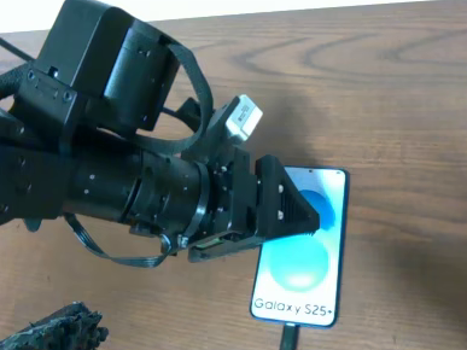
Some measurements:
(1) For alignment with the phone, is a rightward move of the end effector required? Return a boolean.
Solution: true
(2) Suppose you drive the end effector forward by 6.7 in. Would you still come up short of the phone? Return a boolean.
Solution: true
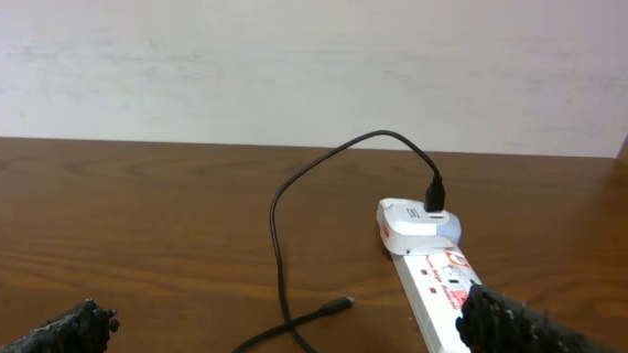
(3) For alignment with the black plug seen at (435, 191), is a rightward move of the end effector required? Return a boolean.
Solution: true
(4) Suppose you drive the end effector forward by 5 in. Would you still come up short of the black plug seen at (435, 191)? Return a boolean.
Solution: true
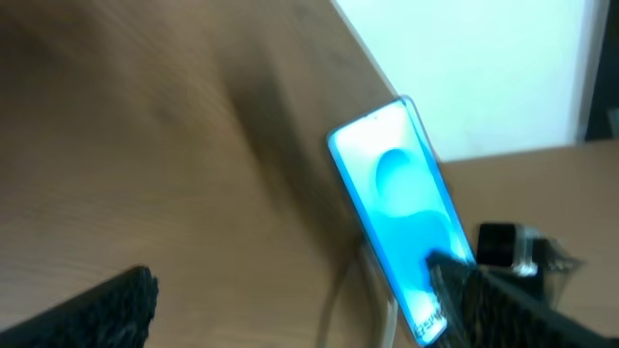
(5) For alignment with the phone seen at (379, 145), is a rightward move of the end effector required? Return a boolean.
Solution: true
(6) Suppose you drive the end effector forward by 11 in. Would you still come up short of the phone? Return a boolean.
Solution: false
